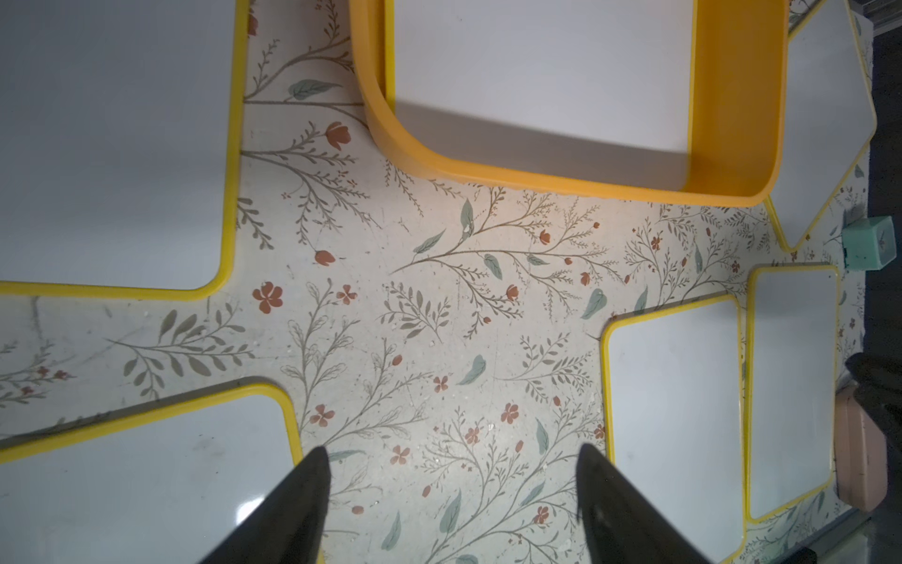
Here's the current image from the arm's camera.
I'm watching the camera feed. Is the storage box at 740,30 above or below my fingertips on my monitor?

Above.

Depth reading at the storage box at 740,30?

28.0 centimeters.

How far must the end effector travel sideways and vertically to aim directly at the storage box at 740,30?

25.8 centimeters to the right, 14.8 centimeters up.

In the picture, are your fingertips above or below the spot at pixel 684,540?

Above.

